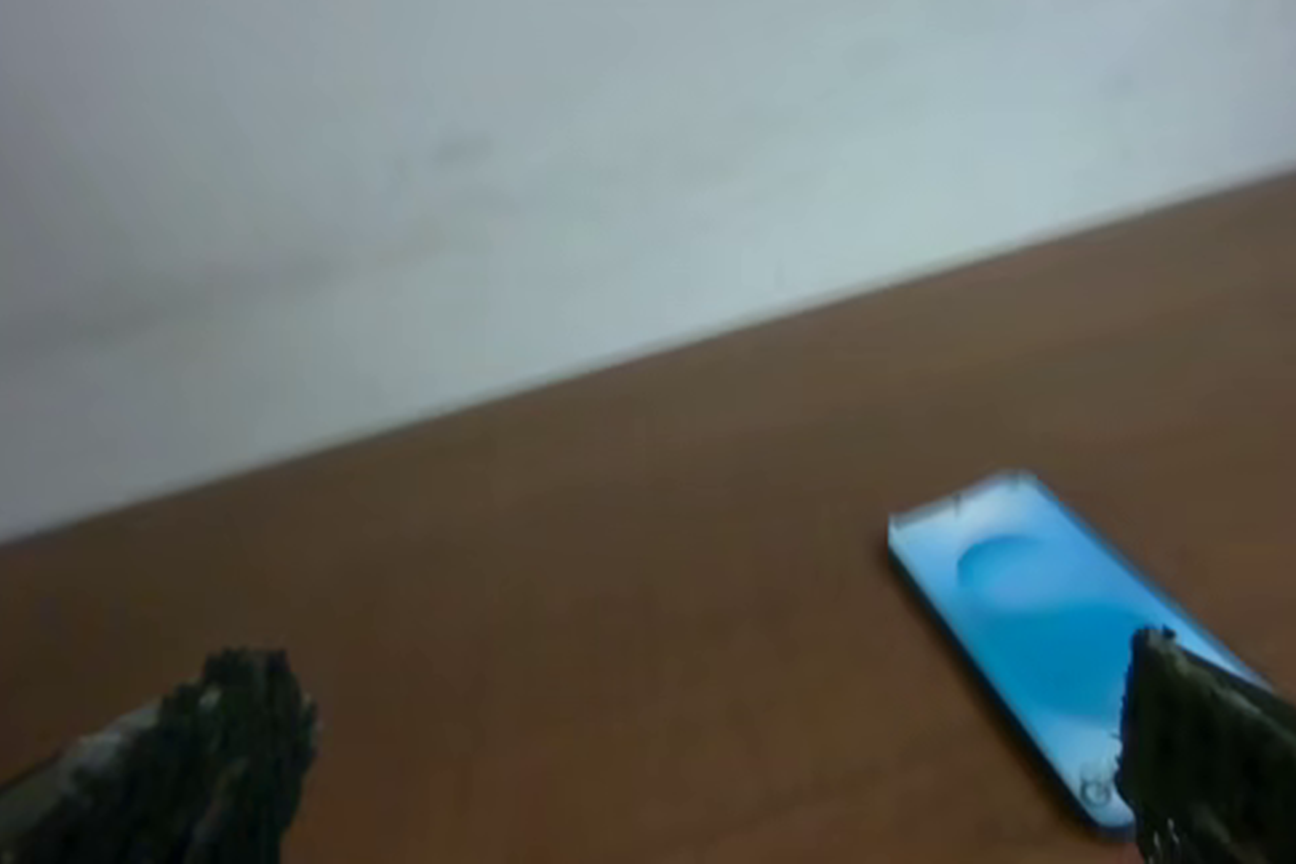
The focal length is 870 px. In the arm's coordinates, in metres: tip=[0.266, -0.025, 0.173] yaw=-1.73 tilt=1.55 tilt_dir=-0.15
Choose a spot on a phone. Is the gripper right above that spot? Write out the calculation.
Phone: pixel (1041, 598)
Spot straight below the gripper: below the picture
Offset right in the picture ~ 0.086 m
Offset up in the picture ~ 0.188 m
Picture right, in the arm's axes = (cos(yaw), sin(yaw)) = (cos(-1.73), sin(-1.73)) = (-0.159, -0.987)
Picture up, in the arm's axes = (-sin(yaw), cos(yaw)) = (0.987, -0.159)
Move = offset right * picture right + offset up * picture up = 0.086 * (-0.159, -0.987) + 0.188 * (0.987, -0.159) = (0.172, -0.115) m
Goal = tip + move = (0.266, -0.025) + (0.172, -0.115) = (0.438, -0.140) m
Length of the move = sqrt(0.172**2 + (-0.115)**2) = 0.207 m
Lined up (within 0.02 m)? 0.207 >= 0.02, so no
